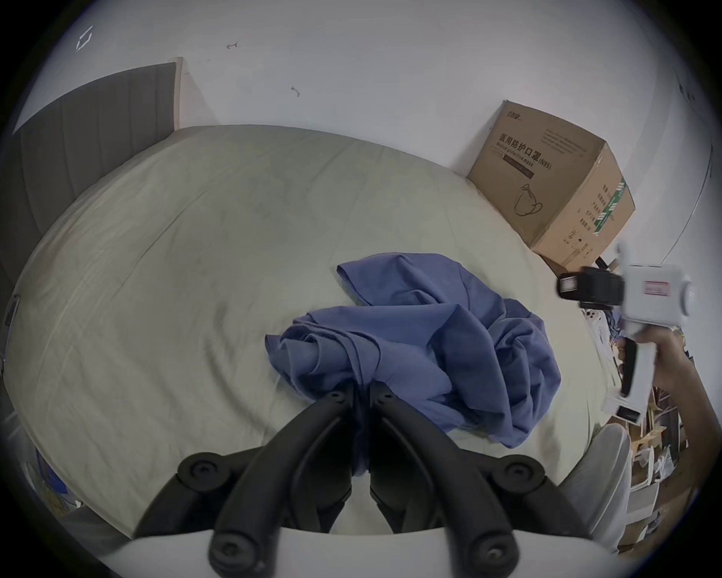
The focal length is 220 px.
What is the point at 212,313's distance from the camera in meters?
0.192

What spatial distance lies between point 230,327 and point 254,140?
2.138 feet

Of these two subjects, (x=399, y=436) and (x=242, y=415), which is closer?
(x=399, y=436)

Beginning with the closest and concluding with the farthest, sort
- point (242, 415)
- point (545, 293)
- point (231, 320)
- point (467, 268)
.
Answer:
point (242, 415), point (231, 320), point (467, 268), point (545, 293)

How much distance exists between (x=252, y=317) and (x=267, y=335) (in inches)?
1.31

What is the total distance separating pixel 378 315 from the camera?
0.576ft

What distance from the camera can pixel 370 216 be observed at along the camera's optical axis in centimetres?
38.3

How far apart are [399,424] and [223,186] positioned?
0.456 m

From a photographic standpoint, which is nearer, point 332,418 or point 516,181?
point 332,418

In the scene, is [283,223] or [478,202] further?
[478,202]

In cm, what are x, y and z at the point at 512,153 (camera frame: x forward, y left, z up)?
(66.8, -64.5, 57.9)

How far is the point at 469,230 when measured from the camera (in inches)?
19.19

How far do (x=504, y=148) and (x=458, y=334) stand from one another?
1.014 metres

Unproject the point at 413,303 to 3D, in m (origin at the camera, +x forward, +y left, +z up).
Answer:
(0.243, -0.059, -0.017)

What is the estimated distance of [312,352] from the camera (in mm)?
127

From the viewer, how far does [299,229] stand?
1.010 ft

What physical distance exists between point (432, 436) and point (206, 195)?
0.445m

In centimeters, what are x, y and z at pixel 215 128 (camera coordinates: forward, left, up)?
(61.3, 60.6, 66.6)

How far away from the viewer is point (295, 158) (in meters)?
0.488

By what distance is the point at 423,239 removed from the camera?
0.387 meters

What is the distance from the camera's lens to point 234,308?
204 millimetres

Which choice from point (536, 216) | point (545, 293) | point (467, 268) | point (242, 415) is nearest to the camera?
point (242, 415)
